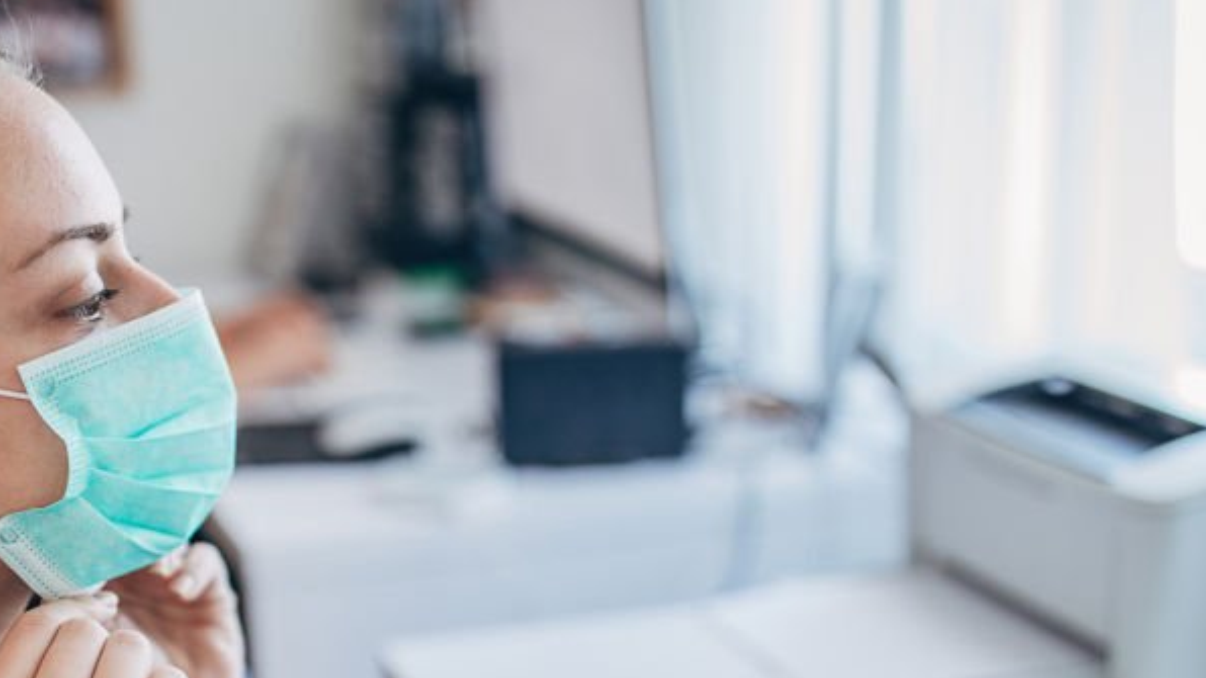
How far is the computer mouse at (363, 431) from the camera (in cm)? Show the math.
Edges: (317, 438), (420, 430)
Physical size ≈ 11.0 cm
Size in the image = √((420 − 317)² + (438 − 430)²) = 103 px
Focal length ≈ 1650 px
Depth = focal length × physical size ÷ size in the image = 1650 × 11.0 ÷ 103 = 176.2 cm
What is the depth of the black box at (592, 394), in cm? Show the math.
Edges: (496, 405), (686, 400)
Physical size ≈ 19.1 cm
Size in the image = √((686 − 496)² + (405 − 400)²) = 190 px
Depth = focal length × physical size ÷ size in the image = 1650 × 19.1 ÷ 190 = 165.9 cm
